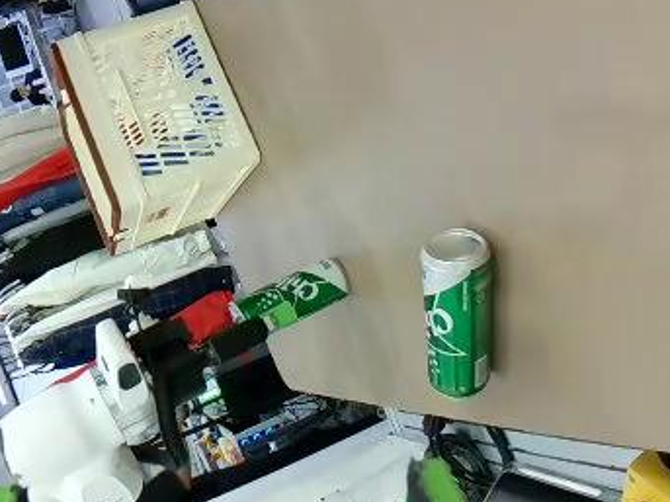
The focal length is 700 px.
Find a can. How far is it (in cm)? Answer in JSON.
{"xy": [456, 256], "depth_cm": 51.4}
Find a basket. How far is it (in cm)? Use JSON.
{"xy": [161, 139], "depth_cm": 88.1}
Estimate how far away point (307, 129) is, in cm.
73.6
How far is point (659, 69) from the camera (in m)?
0.289
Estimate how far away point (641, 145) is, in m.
0.321
